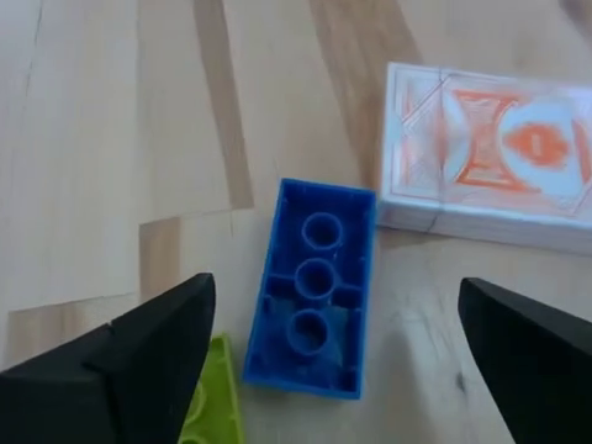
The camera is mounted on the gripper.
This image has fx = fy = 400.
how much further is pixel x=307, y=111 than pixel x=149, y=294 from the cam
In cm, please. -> Pixel x=307, y=111 sits 3.7 centimetres further back.
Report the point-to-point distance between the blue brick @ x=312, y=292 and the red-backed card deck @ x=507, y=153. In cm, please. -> My estimate is 8.9 centimetres.
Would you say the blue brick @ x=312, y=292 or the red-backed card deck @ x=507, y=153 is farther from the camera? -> The red-backed card deck, by depth.
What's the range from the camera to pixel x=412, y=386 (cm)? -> Roughly 12.8 centimetres.
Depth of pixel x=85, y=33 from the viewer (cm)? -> Estimated at 19.4 centimetres.
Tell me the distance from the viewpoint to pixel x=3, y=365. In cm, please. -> Roughly 12.8 centimetres from the viewpoint.
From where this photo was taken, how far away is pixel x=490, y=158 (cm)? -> Roughly 14.5 centimetres.
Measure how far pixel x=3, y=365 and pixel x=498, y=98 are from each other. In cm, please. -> About 19.9 centimetres apart.
